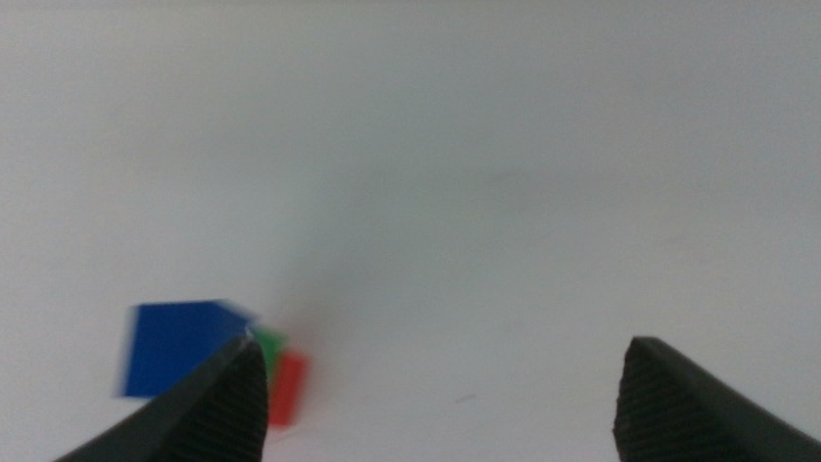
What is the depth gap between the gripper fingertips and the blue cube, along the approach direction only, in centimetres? Close to 21.3 centimeters.
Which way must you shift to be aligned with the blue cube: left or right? From what I can see, left.
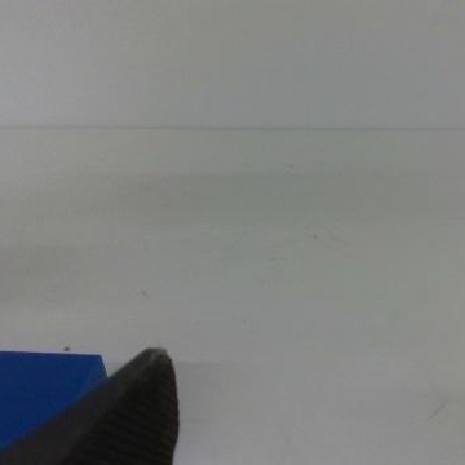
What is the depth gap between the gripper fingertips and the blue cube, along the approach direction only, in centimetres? Close to 10.9 centimeters.
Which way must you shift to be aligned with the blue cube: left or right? From what I can see, left.
